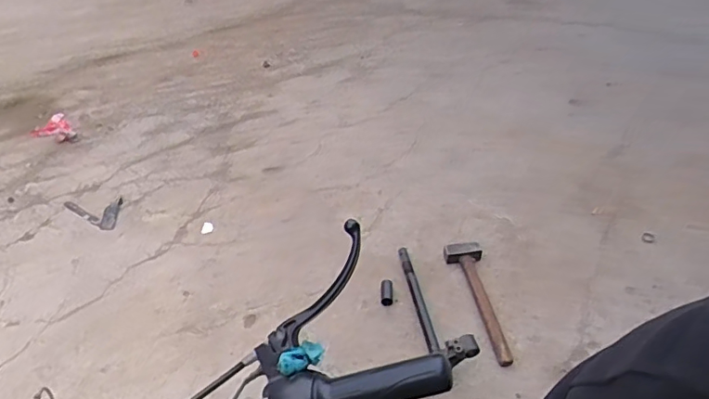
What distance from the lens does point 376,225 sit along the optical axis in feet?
4.79

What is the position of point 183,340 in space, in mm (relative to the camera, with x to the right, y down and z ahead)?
(-383, 314, 1191)

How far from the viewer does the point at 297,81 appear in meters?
2.21

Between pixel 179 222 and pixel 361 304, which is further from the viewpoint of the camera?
pixel 179 222

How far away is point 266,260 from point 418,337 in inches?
17.31

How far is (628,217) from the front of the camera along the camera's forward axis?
1.52 metres

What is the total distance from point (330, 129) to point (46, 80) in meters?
1.36

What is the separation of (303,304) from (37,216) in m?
0.88

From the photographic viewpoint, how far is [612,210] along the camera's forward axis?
1.54m

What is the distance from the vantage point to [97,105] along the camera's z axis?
6.987ft

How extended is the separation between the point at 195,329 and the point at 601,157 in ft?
4.49

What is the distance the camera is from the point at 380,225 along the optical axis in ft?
4.78

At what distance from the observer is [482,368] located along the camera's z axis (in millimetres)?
1134

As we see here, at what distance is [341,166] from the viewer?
5.525 feet

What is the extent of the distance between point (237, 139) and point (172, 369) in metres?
0.92

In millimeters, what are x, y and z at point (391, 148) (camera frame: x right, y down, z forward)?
(121, -171, 1767)

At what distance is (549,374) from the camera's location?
112.9cm

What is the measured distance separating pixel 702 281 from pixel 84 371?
4.885ft

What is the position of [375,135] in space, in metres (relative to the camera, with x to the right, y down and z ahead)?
(0.073, -0.223, 1.867)

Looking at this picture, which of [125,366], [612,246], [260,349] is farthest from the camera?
[612,246]

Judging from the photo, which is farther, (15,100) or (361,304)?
(15,100)

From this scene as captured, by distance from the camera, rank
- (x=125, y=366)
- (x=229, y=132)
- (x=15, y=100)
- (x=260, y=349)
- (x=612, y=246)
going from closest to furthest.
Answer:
(x=260, y=349) → (x=125, y=366) → (x=612, y=246) → (x=229, y=132) → (x=15, y=100)

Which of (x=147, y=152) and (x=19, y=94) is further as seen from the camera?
(x=19, y=94)
